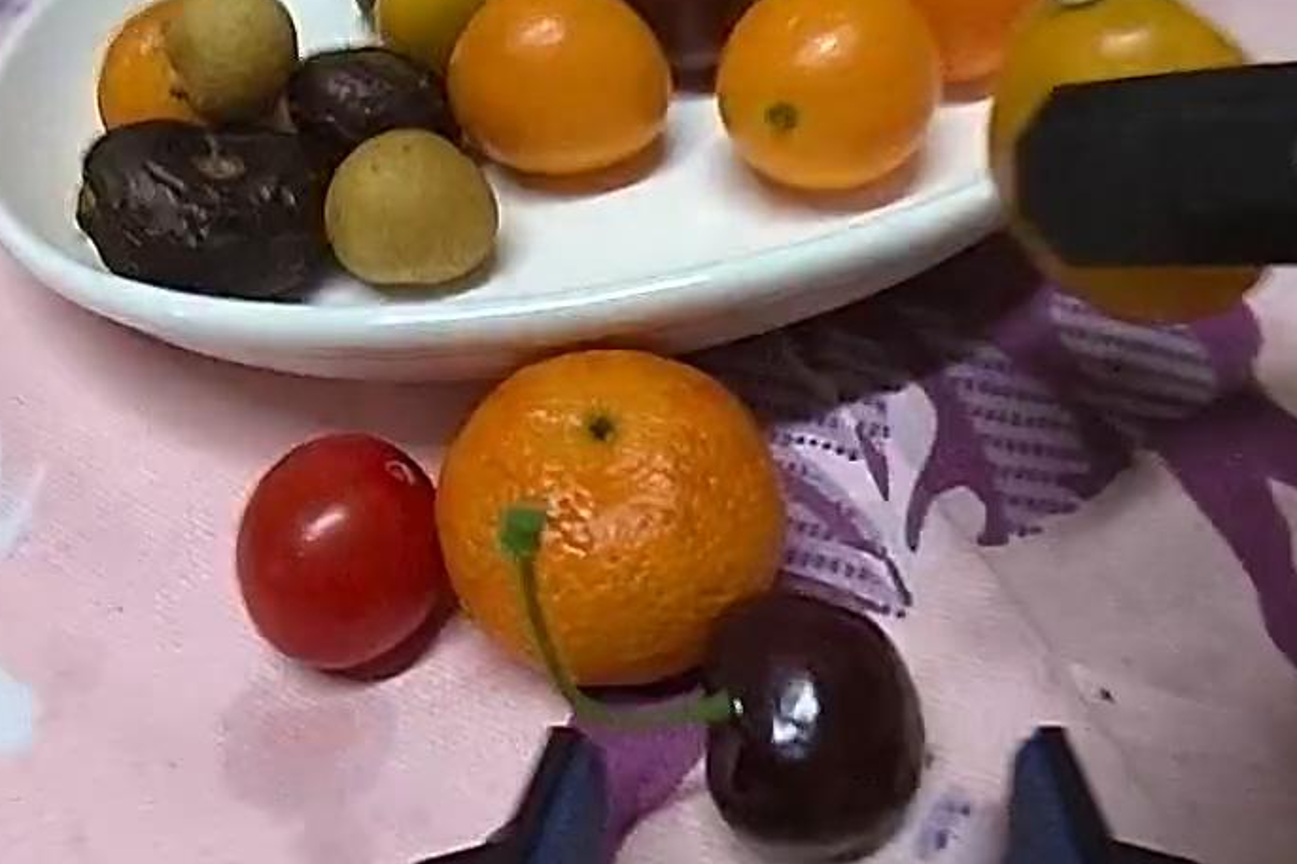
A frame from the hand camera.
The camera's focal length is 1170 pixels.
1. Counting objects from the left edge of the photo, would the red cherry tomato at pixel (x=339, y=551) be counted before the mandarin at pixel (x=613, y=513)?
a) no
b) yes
b) yes
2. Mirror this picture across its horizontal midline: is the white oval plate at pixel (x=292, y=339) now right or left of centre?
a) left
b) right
a) left
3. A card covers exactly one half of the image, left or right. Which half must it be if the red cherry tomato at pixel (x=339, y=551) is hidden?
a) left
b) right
a) left
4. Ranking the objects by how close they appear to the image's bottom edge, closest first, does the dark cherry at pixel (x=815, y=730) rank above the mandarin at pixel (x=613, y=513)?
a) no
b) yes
b) yes
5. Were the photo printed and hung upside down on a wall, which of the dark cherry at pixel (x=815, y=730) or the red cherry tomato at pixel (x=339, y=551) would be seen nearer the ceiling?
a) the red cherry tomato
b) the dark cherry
b) the dark cherry
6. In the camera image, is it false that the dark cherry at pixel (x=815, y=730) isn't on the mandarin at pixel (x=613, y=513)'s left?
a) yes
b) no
b) no
